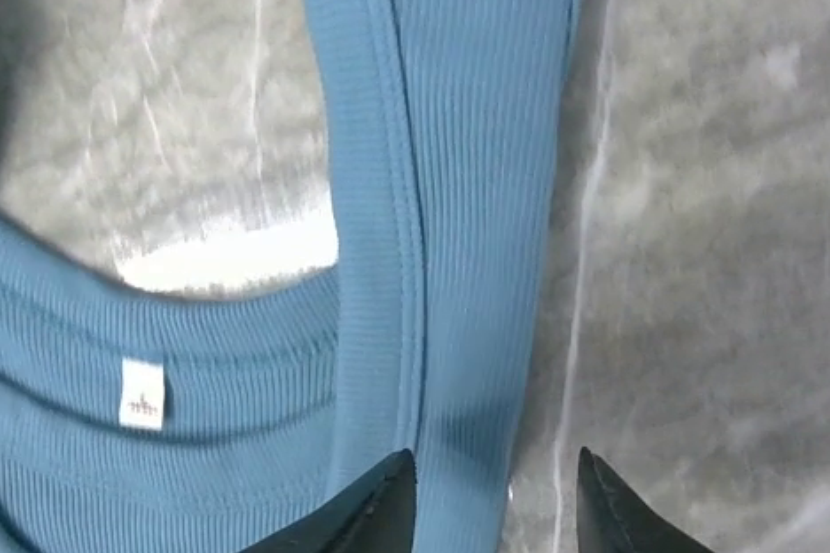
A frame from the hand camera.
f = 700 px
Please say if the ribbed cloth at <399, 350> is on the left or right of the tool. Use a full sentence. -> To line up with the ribbed cloth at <399, 350>, the gripper must shift left.
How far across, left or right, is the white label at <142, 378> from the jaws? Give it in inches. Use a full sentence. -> The left-right offset of the white label at <142, 378> with respect to the end effector is 3.5in left.
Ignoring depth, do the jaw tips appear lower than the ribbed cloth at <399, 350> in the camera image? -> Yes.
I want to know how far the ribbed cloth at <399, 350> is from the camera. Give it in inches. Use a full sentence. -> From the viewpoint of this photo, the ribbed cloth at <399, 350> is 6.0in away.
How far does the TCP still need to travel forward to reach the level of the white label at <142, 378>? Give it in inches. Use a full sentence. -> For the fingertips to be even with the white label at <142, 378>, the arm must advance 1.1in.
